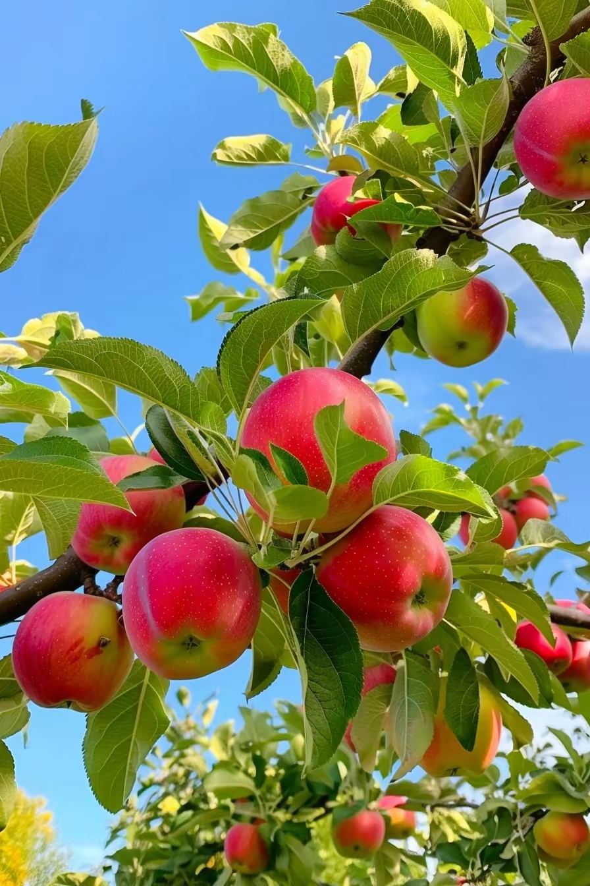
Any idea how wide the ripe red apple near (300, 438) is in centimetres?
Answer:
approx. 8.0 centimetres
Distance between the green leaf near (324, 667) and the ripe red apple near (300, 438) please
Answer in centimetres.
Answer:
approx. 11.3 centimetres
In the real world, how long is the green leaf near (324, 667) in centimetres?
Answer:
approx. 9.0 centimetres
